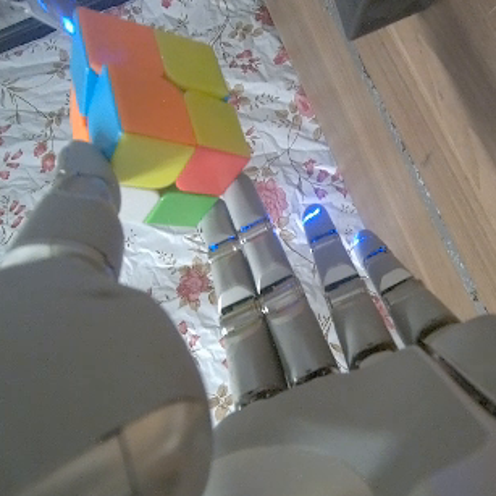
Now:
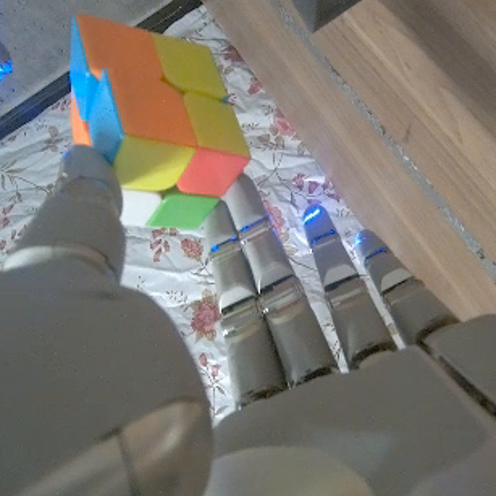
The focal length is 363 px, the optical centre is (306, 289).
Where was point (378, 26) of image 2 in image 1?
[419, 45]
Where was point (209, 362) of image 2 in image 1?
[188, 331]
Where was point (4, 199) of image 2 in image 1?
[1, 117]
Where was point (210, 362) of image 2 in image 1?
[190, 332]
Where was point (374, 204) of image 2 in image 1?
[379, 211]
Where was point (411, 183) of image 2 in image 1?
[420, 206]
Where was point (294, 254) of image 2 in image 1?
[292, 241]
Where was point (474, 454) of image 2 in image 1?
on the gripper
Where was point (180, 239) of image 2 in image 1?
hidden
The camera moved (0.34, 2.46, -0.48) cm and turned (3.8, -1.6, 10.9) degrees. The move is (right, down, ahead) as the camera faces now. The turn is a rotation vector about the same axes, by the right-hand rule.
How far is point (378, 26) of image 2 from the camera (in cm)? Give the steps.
In image 1: (419, 45)
Lens distortion: small, but non-square pixels can throw off triangulation
Depth by eye ~ 25.9 cm
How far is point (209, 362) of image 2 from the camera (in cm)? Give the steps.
In image 1: (188, 331)
Lens distortion: small, but non-square pixels can throw off triangulation
Depth by eye ~ 57.2 cm
